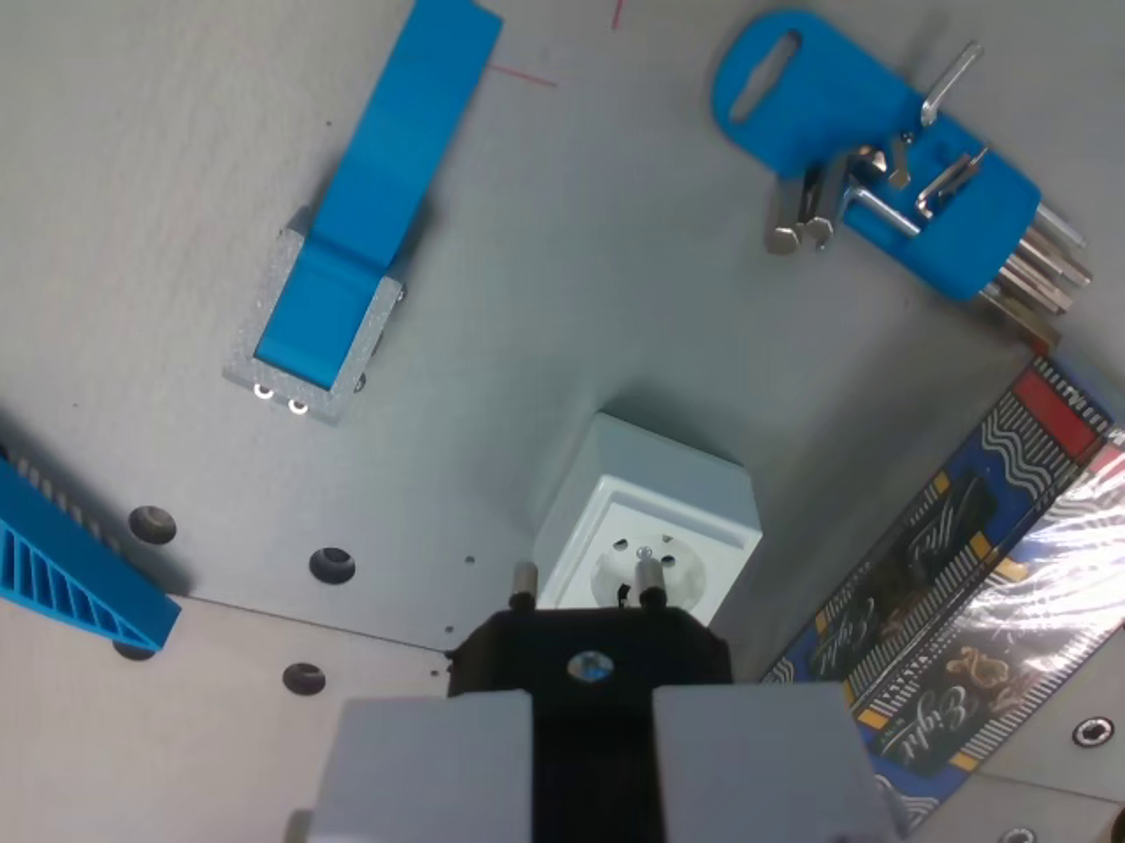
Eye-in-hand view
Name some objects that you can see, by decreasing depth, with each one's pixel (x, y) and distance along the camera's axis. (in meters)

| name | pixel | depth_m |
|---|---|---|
| blue strap metal block | [53, 568] | 0.382 |
| white power socket | [630, 496] | 0.356 |
| blue hex key set | [844, 137] | 0.338 |
| blue strap metal block | [832, 99] | 0.333 |
| blue strap metal block | [429, 79] | 0.322 |

